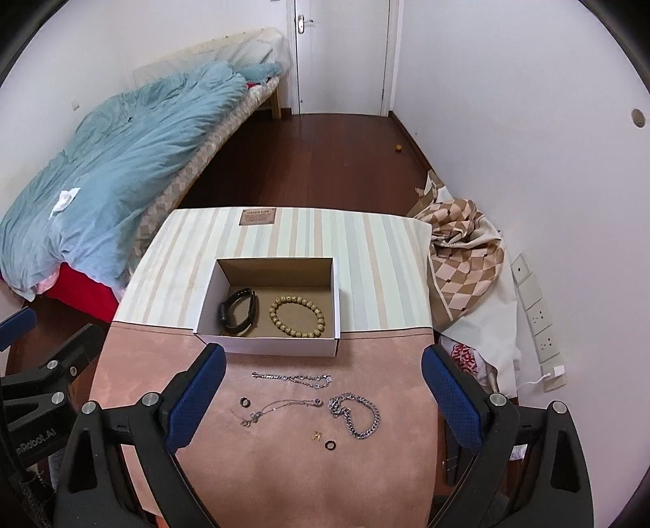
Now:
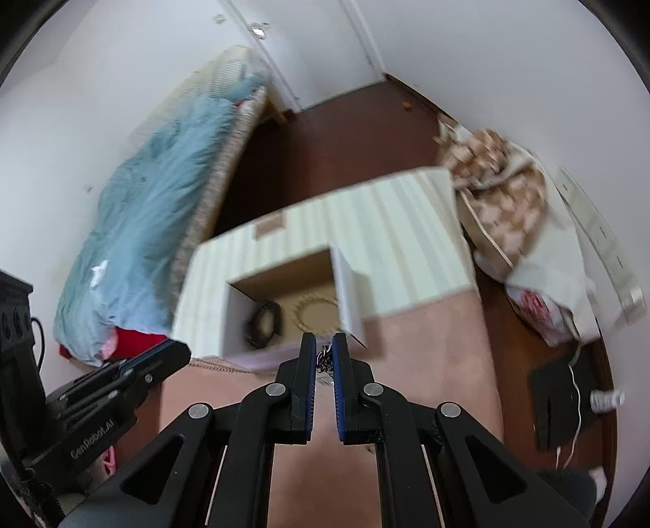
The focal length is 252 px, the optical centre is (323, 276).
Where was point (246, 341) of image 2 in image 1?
[219, 322]
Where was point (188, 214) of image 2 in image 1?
[173, 173]
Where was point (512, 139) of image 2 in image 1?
[486, 214]
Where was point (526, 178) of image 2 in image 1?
[487, 251]
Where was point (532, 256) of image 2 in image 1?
[471, 317]
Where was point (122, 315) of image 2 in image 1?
[77, 254]
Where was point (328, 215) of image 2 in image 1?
[319, 227]
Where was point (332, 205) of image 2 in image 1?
[324, 219]
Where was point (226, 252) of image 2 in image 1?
[206, 227]
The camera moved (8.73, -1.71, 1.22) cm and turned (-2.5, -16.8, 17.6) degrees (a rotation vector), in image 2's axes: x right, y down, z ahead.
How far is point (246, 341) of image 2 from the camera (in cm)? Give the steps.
In image 1: (219, 322)
Lens distortion: too large to triangulate
Depth ≈ 34.9 cm
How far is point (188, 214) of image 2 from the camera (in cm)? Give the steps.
In image 1: (173, 173)
Lens distortion: too large to triangulate
Depth ≈ 66.0 cm
